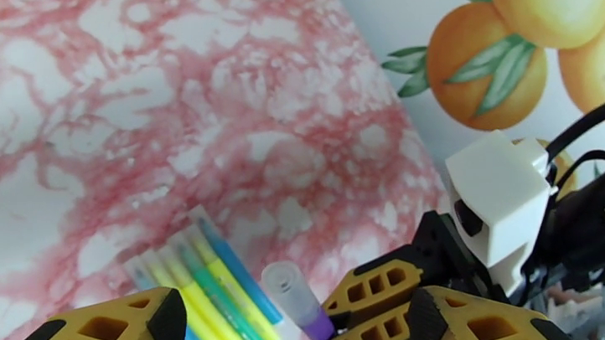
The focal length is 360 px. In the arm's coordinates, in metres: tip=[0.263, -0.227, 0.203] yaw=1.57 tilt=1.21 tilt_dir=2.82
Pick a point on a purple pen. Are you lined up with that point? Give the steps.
Purple pen: pixel (282, 278)
Spot straight below the gripper: (127, 317)
Gap right in the image ≈ 0.018 m
Gap up in the image ≈ 0.017 m
Image right, in the arm's axes = (cos(yaw), sin(yaw)) = (cos(1.57), sin(1.57)) = (0.001, 1.000)
Image up, in the arm's axes = (-sin(yaw), cos(yaw)) = (-1.000, 0.001)
Move = gap right · image right + gap up · image up = 0.018 · (0.001, 1.000) + 0.017 · (-1.000, 0.001) = (-0.017, 0.018) m
New position = tip + move = (0.263, -0.227) + (-0.017, 0.018) = (0.246, -0.209) m
Distance to move = √((-0.017)² + 0.018²) = 0.025 m
Lined up (within 0.02 m)? 0.025 ≥ 0.02, so no
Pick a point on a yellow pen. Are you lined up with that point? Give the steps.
Yellow pen: pixel (215, 265)
Spot straight below the gripper: (127, 317)
Gap right in the image ≈ 0.068 m
Gap up in the image ≈ 0.058 m
Image right, in the arm's axes = (cos(yaw), sin(yaw)) = (cos(1.57), sin(1.57)) = (0.001, 1.000)
Image up, in the arm's axes = (-sin(yaw), cos(yaw)) = (-1.000, 0.001)
Move = gap right · image right + gap up · image up = 0.068 · (0.001, 1.000) + 0.058 · (-1.000, 0.001) = (-0.058, 0.068) m
New position = tip + move = (0.263, -0.227) + (-0.058, 0.068) = (0.205, -0.159) m
Distance to move = √((-0.058)² + 0.068²) = 0.089 m
Lined up (within 0.02 m)? 0.089 ≥ 0.02, so no
